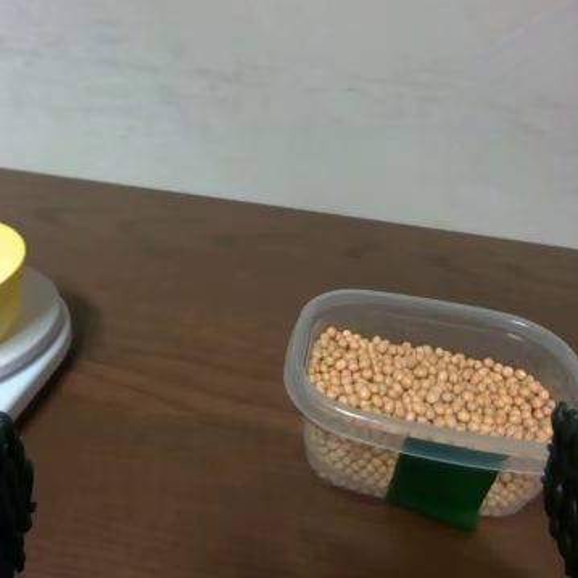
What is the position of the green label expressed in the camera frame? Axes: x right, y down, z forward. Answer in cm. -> [8.1, 10.2, 26.2]
